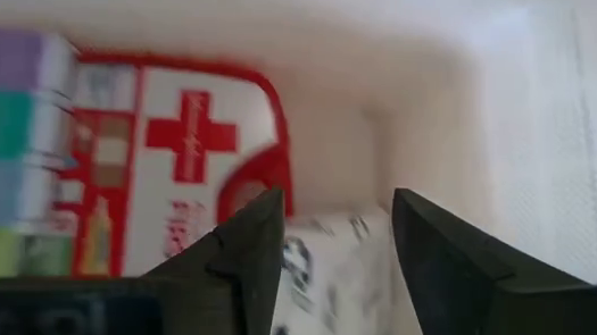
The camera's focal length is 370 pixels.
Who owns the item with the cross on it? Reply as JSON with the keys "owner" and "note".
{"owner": null, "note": "The photo can't show who owns it."}

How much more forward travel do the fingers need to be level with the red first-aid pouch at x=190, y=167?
9.8 centimeters

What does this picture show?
It is a blurry view past two dark gripper fingers into a pale container holding several packaged items, including a red and white one with a red cross.

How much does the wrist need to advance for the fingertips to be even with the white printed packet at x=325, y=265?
6.6 centimeters

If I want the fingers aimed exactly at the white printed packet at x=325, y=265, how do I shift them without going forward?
left: 0.2 centimeters, then down: 7.4 centimeters

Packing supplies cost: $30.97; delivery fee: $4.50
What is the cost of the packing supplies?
$30.97

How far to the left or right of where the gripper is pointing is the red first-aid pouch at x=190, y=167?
left: 8.0 centimeters

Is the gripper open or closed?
The gripper is open.

